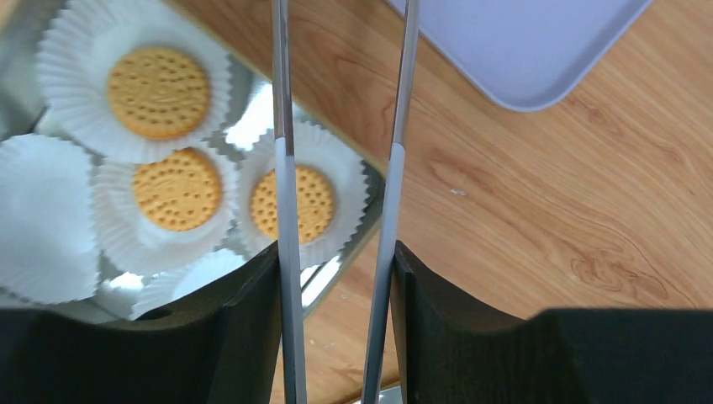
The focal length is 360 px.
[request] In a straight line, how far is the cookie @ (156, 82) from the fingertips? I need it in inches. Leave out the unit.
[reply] 5.2
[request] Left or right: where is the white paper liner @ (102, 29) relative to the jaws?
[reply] left
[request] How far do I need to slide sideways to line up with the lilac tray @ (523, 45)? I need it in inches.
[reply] 4.2 to the right
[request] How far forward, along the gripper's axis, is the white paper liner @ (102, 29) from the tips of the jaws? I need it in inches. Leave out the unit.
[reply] 4.2
